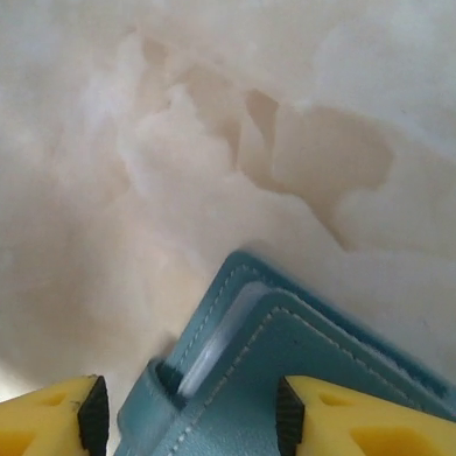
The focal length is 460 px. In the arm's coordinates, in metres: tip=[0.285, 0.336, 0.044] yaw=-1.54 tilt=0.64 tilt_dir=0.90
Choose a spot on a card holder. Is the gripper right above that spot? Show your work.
Card holder: pixel (225, 419)
Where the gripper would land: (201, 392)
Offset right in the image ≈ 0.005 m
Offset up in the image ≈ -0.006 m
Image right, in the arm's axes = (cos(yaw), sin(yaw)) = (cos(-1.54), sin(-1.54)) = (0.031, -1.000)
Image up, in the arm's axes = (-sin(yaw), cos(yaw)) = (1.000, 0.031)
Move = offset right * image right + offset up * image up = 0.005 * (0.031, -1.000) + (-0.006) * (1.000, 0.031) = (-0.006, -0.005) m
Goal = tip + move = (0.285, 0.336) + (-0.006, -0.005) = (0.279, 0.331) m
Length of the move = sqrt((-0.006)^2 + (-0.005)^2) = 0.008 m
Lined up (within 0.02 m)? 0.008 < 0.02, so yes
